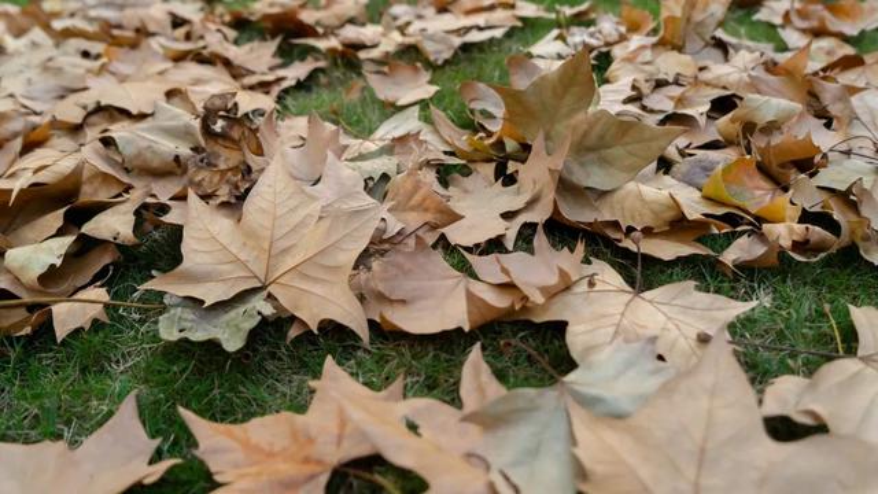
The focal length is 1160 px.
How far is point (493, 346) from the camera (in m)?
0.838
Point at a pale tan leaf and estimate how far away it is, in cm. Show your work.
Position in the image: (78, 312)
Endpoints: (55, 328), (109, 292)
Apparent size = sqrt((109 - 55)**2 + (328 - 292)**2) = 65 px
Real size ~ 4.9 cm
Depth = focal length * real size / apparent size = 1160 * 4.9 / 65 = 87.4 cm
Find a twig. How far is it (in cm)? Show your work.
Position in the image: (788, 349)
Endpoints: (729, 340), (848, 357)
Apparent size = sqrt((848 - 729)**2 + (357 - 340)**2) = 120 px
Real size ~ 8.4 cm
Depth = focal length * real size / apparent size = 1160 * 8.4 / 120 = 81.2 cm
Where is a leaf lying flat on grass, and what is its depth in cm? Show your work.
Position in the image: (635, 314)
Endpoints: (512, 314), (753, 306)
Apparent size = sqrt((753 - 512)**2 + (314 - 306)**2) = 241 px
Real size ~ 17.1 cm
Depth = focal length * real size / apparent size = 1160 * 17.1 / 241 = 82.3 cm
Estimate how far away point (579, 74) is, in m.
0.905
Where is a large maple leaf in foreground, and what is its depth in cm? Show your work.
Position in the image: (276, 251)
Endpoints: (183, 249), (358, 254)
Apparent size = sqrt((358 - 183)**2 + (254 - 249)**2) = 175 px
Real size ~ 12.9 cm
Depth = focal length * real size / apparent size = 1160 * 12.9 / 175 = 85.5 cm
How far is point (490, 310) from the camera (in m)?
0.825
